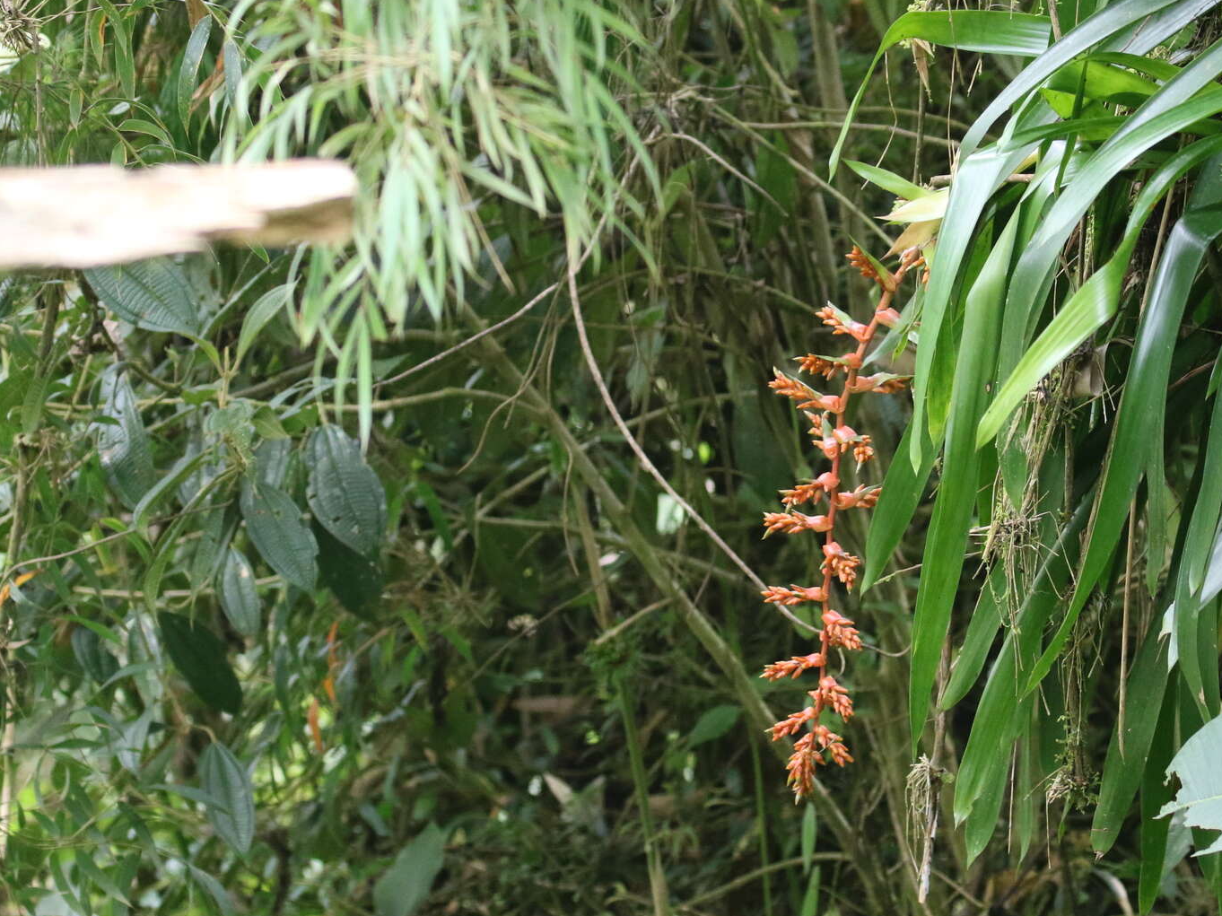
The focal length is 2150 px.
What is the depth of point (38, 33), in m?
2.016
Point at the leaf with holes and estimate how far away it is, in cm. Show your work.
Pixel: (344, 490)
Endpoints: (319, 429), (372, 555)
Size in the image = sqrt((372 - 319)**2 + (555 - 429)**2) = 137 px
Actual size ~ 15.0 cm
Distance from the camera = focal length * actual size / size in the image = 2150 * 15.0 / 137 = 235.4 cm
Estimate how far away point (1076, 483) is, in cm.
187.5
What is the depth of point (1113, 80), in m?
1.773
